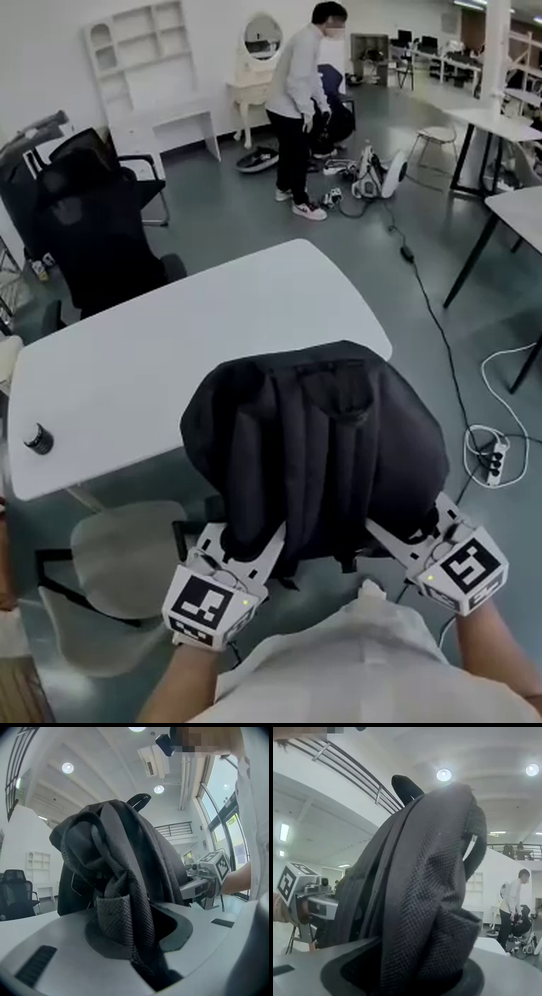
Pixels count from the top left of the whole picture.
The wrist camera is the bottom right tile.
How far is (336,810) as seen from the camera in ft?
5.509

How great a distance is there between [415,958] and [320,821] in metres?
2.950

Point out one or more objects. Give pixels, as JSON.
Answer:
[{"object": "backpack", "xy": [412, 881]}]

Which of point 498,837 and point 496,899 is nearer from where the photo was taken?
point 496,899

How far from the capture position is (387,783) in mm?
2740

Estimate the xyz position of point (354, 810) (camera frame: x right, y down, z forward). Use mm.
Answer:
(-852, -865, 1649)

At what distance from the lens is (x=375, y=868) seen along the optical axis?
10.8 centimetres

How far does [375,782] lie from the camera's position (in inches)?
90.03

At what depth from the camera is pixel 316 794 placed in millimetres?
1163

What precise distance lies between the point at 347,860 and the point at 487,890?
5610mm

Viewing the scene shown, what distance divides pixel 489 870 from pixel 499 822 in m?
3.993

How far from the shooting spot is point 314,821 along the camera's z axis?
77.40 inches

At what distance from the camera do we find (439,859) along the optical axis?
0.235 ft

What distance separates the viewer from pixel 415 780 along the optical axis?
12.388ft

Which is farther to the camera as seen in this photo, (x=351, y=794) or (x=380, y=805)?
(x=380, y=805)

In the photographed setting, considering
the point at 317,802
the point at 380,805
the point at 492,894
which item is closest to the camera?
the point at 317,802

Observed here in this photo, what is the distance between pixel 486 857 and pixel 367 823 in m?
3.798

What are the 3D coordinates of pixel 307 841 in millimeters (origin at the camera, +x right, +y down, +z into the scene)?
(-3095, -725, 2722)
